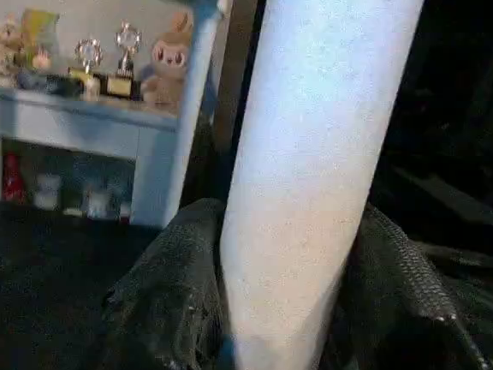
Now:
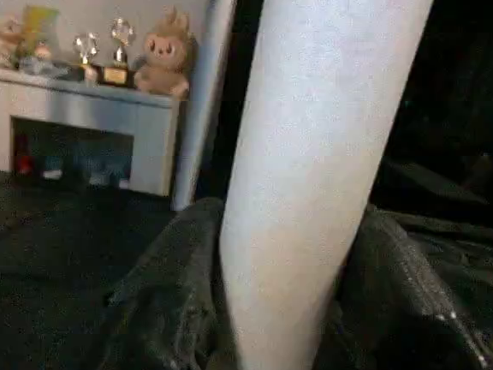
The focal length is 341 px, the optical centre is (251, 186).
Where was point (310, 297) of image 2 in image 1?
moved
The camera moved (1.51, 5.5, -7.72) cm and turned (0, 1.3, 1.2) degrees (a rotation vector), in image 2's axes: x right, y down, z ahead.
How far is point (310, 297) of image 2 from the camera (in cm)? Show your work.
Same point in image 1: it moved, so can't triangulate
Depth ≈ 8.8 cm
